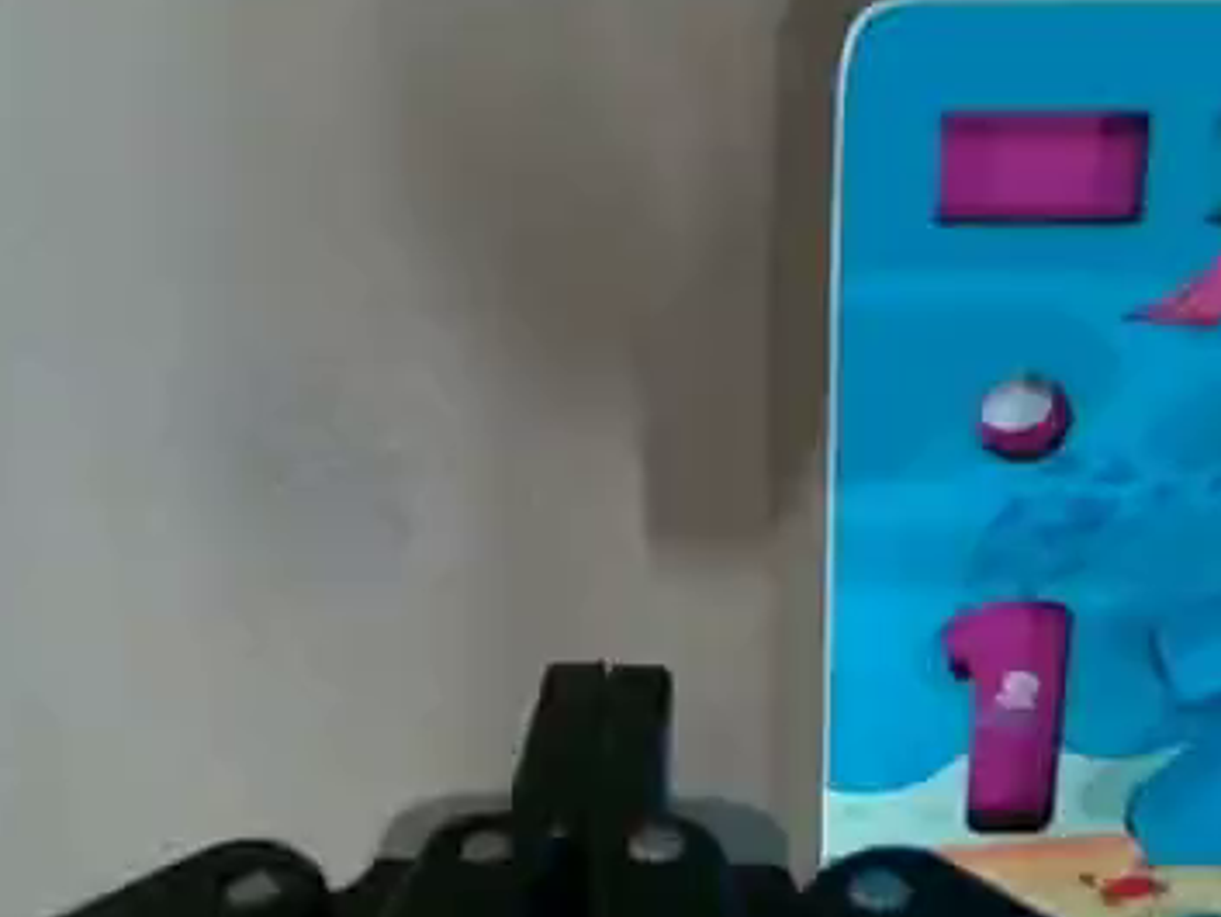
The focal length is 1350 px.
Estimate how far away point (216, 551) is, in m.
0.19
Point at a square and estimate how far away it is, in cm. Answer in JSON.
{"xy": [1011, 164], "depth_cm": 16.4}
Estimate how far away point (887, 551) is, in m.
0.18
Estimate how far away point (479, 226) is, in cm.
17.3
